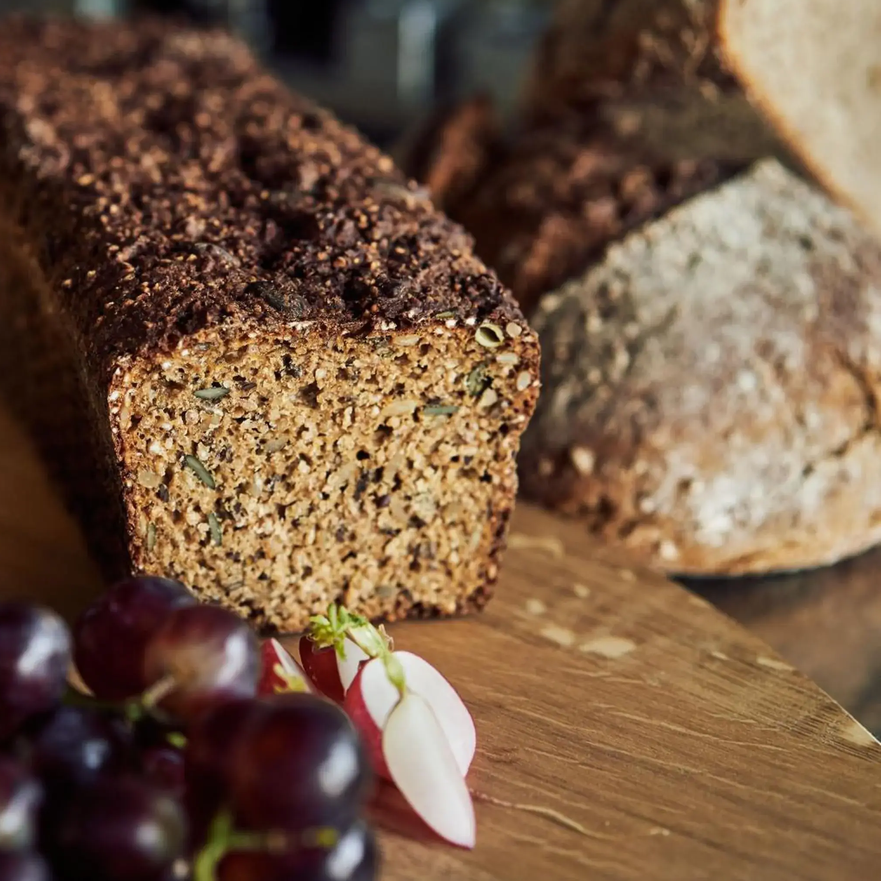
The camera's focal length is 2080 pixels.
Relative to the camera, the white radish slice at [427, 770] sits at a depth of 0.436 m.
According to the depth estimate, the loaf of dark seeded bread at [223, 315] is 0.458 m from the camera.
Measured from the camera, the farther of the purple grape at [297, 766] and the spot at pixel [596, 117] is the spot at pixel [596, 117].
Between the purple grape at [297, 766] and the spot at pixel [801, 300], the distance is 0.244 m.
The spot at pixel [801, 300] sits 0.549 m from the camera.
